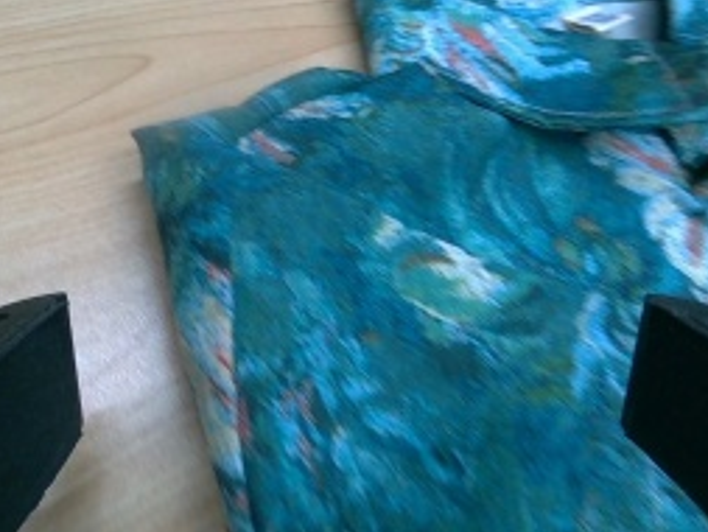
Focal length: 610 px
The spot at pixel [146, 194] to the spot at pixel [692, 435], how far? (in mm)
109 mm
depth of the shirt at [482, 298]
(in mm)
131 mm
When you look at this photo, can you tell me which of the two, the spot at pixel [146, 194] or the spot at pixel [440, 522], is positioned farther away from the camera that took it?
the spot at pixel [146, 194]
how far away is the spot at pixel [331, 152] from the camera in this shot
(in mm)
132 mm
